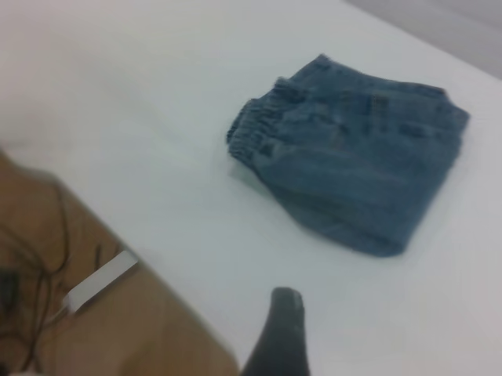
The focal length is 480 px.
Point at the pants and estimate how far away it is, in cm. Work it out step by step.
Location: (353, 164)
Opposite edges: (263, 95), (435, 193)
Size in pixels = √((435 - 263)² + (193 - 95)²) = 198 px
Actual size ≈ 25.4 cm
Depth = focal length × actual size / size in pixels = 480 × 25.4 / 198 = 61.6 cm
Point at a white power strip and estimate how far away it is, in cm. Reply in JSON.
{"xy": [98, 282], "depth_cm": 52.6}
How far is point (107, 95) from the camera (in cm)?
70.4
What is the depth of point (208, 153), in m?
0.62
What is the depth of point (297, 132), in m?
0.60
